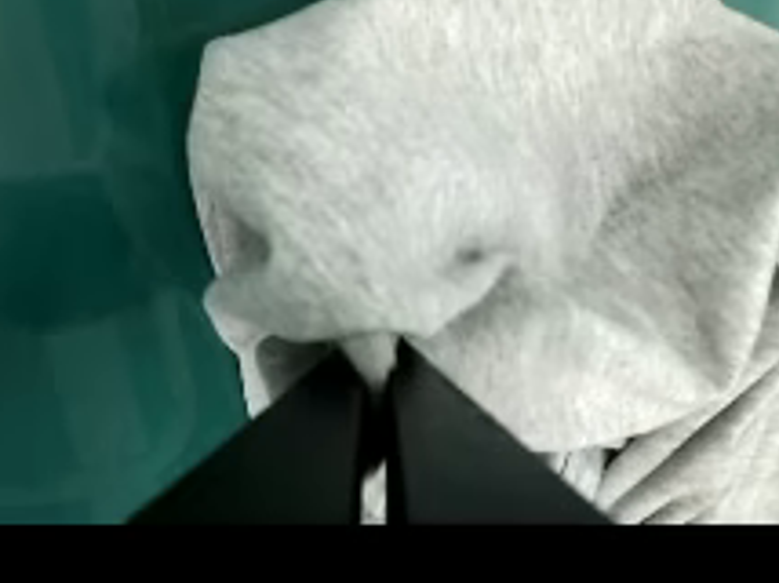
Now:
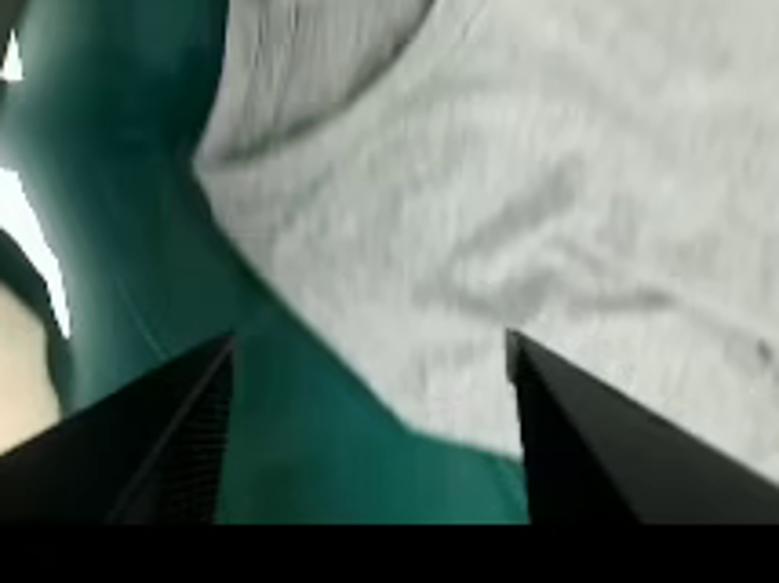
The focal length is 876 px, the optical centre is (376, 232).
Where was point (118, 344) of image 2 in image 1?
out of view
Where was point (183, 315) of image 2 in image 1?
out of view
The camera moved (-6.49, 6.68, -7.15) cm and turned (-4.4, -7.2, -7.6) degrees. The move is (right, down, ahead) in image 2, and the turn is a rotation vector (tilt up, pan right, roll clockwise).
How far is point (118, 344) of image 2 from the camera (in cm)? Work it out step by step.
In image 1: out of view, so can't triangulate
Depth by eye ≈ 32.3 cm
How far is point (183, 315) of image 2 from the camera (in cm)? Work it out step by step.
In image 1: out of view, so can't triangulate
Depth by eye ≈ 32.7 cm
